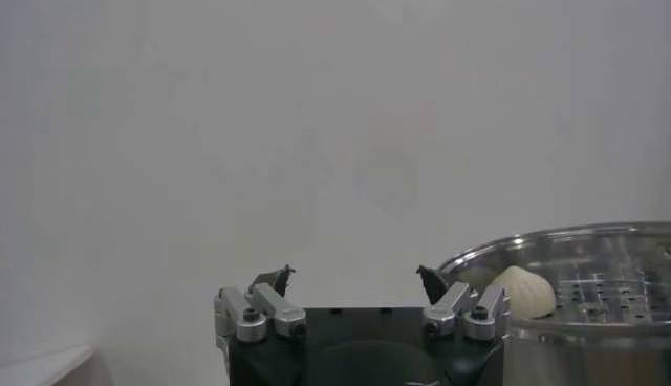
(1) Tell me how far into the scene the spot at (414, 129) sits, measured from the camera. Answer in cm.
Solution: 67.8 centimetres
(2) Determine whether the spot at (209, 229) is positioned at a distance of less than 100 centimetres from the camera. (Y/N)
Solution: Y
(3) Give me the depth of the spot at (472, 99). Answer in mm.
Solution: 681 millimetres
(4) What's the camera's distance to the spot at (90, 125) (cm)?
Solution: 63.1 centimetres
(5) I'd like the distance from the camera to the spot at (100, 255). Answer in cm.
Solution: 65.7 centimetres
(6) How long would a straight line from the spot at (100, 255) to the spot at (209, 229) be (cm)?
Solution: 21.4 centimetres
